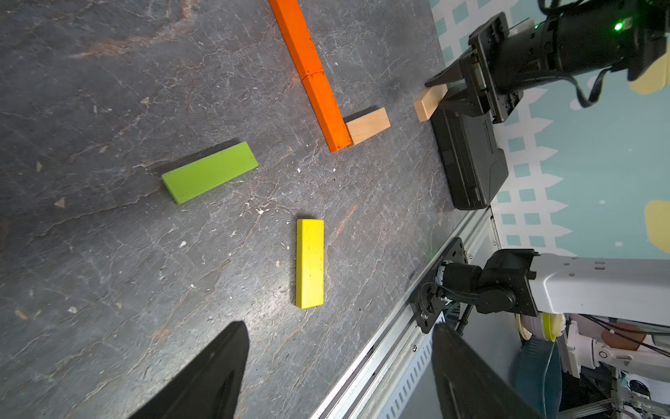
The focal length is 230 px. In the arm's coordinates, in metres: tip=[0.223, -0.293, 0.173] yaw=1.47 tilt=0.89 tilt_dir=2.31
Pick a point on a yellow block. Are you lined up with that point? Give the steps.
Yellow block: pixel (310, 263)
Where the gripper would land if lowered straight down: (229, 283)
Offset right in the image ≈ 0.078 m
Offset up in the image ≈ 0.013 m
Image right, in the arm's axes = (cos(yaw), sin(yaw)) = (cos(1.47), sin(1.47)) = (0.101, 0.995)
Image up, in the arm's axes = (-sin(yaw), cos(yaw)) = (-0.995, 0.101)
Move = offset right × image right + offset up × image up = 0.078 × (0.101, 0.995) + 0.013 × (-0.995, 0.101) = (-0.005, 0.079) m
New position = tip + move = (0.223, -0.293) + (-0.005, 0.079) = (0.218, -0.214) m
Length of the move = √((-0.005)² + 0.079²) = 0.079 m
Lined up (within 0.02 m)? 0.079 ≥ 0.02, so no
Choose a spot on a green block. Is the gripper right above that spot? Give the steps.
Green block: pixel (209, 172)
Where the gripper would land if lowered straight down: (229, 283)
Offset right in the image ≈ -0.026 m
Offset up in the image ≈ 0.091 m
Image right, in the arm's axes = (cos(yaw), sin(yaw)) = (cos(1.47), sin(1.47)) = (0.101, 0.995)
Image up, in the arm's axes = (-sin(yaw), cos(yaw)) = (-0.995, 0.101)
Move = offset right × image right + offset up × image up = -0.026 × (0.101, 0.995) + 0.091 × (-0.995, 0.101) = (-0.093, -0.017) m
New position = tip + move = (0.223, -0.293) + (-0.093, -0.017) = (0.130, -0.310) m
Length of the move = √((-0.093)² + (-0.017)²) = 0.095 m
Lined up (within 0.02 m)? 0.095 ≥ 0.02, so no
